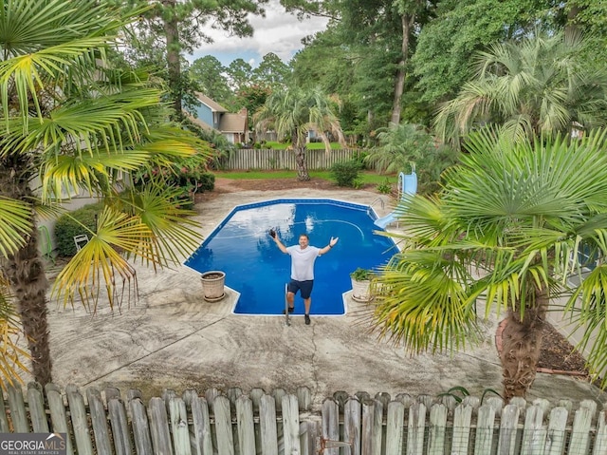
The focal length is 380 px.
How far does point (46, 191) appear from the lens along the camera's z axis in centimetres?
259

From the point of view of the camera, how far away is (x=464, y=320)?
2912 millimetres

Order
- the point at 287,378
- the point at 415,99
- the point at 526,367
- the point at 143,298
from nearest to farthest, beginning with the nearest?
the point at 526,367, the point at 287,378, the point at 143,298, the point at 415,99

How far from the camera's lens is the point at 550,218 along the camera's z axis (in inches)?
116

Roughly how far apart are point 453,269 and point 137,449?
9.69ft

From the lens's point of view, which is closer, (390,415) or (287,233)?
(390,415)

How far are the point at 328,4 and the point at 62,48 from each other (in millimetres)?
24383

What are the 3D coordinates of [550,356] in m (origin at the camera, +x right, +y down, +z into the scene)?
(3.35, 1.75, 5.13)

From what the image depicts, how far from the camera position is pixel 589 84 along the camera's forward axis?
24.8ft

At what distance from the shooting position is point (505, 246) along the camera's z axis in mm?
2979

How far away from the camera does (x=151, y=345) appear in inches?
217

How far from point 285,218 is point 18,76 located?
12237mm

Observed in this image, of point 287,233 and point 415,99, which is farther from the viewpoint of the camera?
point 415,99

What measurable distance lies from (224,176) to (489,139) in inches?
773

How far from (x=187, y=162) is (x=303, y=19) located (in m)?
22.3

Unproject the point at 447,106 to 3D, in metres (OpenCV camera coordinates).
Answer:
(3.45, -2.89, 9.09)

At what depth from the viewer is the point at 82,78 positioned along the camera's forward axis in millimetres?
2934

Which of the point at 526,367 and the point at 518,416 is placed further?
the point at 526,367

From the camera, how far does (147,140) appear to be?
11.4 feet

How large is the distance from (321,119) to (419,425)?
1623 centimetres

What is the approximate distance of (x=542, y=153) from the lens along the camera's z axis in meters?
3.14

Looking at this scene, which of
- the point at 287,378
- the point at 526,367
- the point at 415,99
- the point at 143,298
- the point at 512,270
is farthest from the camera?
the point at 415,99

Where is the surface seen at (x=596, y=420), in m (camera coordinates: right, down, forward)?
(2.13, 1.40, 2.76)
